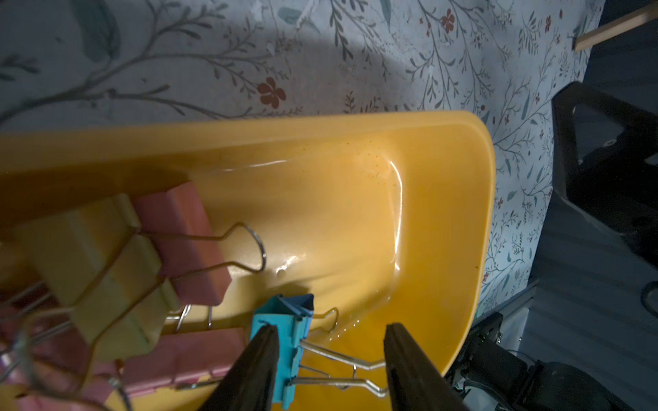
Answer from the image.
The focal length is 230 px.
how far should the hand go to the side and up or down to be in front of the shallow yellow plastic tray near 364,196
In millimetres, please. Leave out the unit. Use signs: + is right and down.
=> 26, -18
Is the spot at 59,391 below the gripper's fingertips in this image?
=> yes
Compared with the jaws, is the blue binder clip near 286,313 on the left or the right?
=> left
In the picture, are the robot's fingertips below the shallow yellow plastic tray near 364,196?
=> yes
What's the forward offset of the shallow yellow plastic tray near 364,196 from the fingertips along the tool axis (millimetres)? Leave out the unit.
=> 90
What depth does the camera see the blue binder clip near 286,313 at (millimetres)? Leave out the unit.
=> 127
